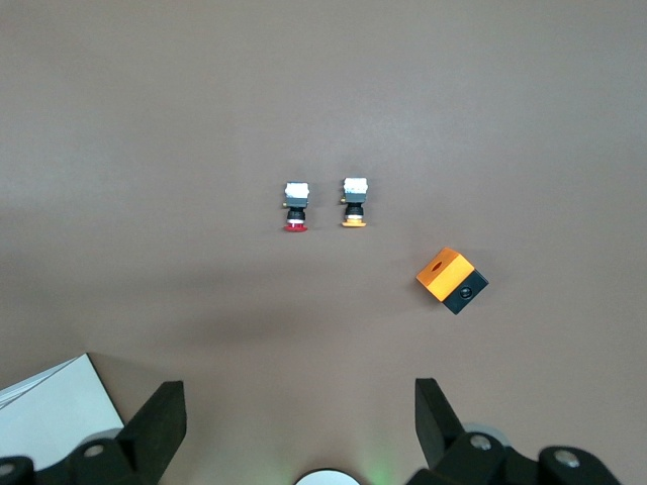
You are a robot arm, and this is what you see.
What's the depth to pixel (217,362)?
Approximately 69 cm
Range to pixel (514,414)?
Approximately 69 cm
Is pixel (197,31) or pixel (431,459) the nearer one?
Pixel (431,459)
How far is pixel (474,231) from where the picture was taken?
Approximately 65 cm
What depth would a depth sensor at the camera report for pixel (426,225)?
Approximately 65 cm
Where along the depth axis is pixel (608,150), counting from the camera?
Approximately 63 cm
